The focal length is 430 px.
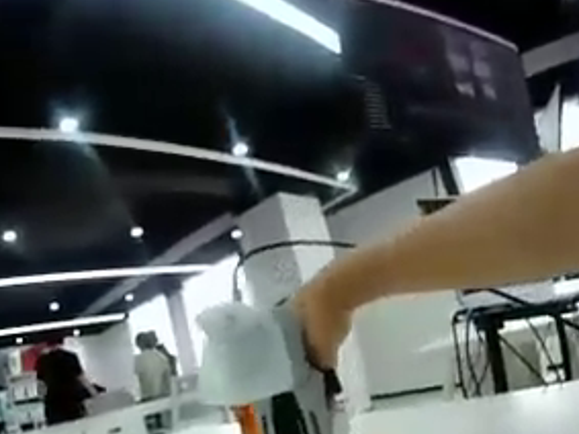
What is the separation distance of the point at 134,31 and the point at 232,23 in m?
0.60

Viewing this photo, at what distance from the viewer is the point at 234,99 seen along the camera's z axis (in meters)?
3.30

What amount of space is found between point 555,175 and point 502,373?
29.46 inches

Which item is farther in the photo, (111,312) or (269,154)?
(111,312)

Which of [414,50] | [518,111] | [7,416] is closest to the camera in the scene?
[414,50]

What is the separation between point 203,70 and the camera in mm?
2912

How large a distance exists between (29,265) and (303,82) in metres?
3.71

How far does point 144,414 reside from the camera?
229.5cm

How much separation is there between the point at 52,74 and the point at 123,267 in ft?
10.75

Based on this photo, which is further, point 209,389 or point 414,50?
point 414,50

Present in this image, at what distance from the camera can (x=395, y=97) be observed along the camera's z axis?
33.18 inches

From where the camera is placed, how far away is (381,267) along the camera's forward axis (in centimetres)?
34.4

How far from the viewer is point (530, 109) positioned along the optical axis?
106.5 centimetres

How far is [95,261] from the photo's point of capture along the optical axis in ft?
16.38

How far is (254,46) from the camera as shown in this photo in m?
2.84

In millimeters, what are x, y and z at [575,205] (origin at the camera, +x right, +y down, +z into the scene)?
(202, -23, 260)

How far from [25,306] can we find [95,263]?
1243 millimetres

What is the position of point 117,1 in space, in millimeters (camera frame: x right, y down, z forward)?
(-889, -1297, 2128)

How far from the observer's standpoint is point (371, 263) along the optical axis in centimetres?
34.8

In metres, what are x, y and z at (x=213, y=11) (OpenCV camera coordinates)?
(-0.406, -1.298, 2.448)

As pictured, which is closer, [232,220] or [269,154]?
[269,154]

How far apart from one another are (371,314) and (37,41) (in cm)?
413.2

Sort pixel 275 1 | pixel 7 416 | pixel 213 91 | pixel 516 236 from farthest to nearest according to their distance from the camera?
pixel 7 416 > pixel 213 91 > pixel 275 1 > pixel 516 236
